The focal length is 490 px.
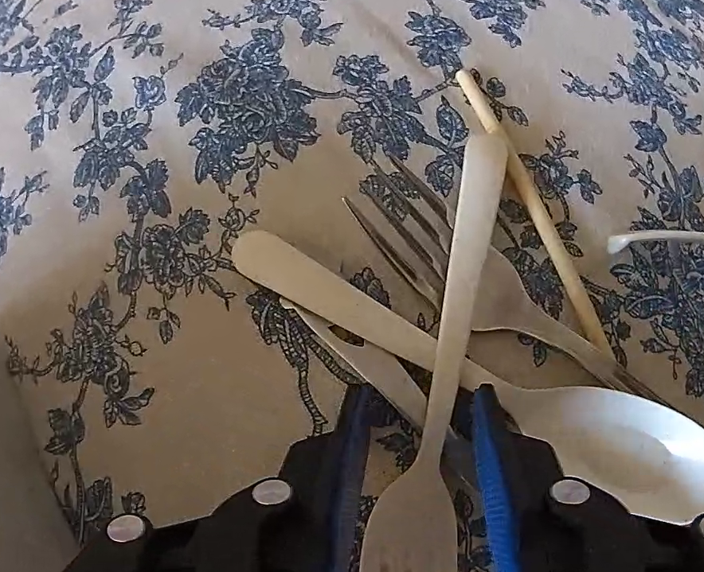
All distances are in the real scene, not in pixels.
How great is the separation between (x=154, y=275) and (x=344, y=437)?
0.085 m

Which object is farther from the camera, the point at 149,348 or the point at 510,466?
the point at 149,348

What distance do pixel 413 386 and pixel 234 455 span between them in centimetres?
5.4

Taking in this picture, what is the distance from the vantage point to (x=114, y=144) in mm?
166

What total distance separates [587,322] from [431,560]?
0.270 feet

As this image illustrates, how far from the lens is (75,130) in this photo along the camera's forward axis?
0.169 meters

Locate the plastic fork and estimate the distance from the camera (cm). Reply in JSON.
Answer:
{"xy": [455, 341], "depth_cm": 13.0}

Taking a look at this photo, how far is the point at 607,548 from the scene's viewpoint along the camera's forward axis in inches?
2.32

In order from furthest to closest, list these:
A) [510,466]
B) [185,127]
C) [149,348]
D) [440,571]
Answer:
1. [185,127]
2. [149,348]
3. [440,571]
4. [510,466]

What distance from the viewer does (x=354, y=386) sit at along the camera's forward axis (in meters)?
0.122

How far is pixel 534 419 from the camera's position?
12.5cm

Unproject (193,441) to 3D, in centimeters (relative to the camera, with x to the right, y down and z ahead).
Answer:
(-4.6, 4.4, 13.1)

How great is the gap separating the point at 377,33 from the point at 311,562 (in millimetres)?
180

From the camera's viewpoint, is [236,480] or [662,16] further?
[662,16]

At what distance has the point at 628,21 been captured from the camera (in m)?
0.179

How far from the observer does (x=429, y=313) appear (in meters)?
0.140

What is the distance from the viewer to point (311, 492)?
84mm

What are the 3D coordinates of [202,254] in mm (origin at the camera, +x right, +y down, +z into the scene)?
(-47, -9, 149)
